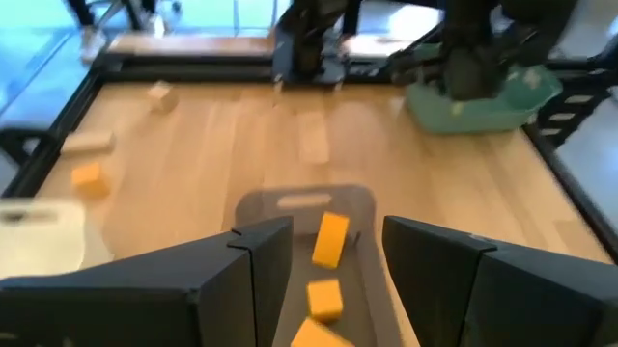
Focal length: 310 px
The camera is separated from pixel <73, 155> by 44.5cm.
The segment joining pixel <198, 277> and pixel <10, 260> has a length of 43.1cm.
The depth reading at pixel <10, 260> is 33.4cm.
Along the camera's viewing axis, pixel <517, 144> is 50.4cm out.
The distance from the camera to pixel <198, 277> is 4.4cm.
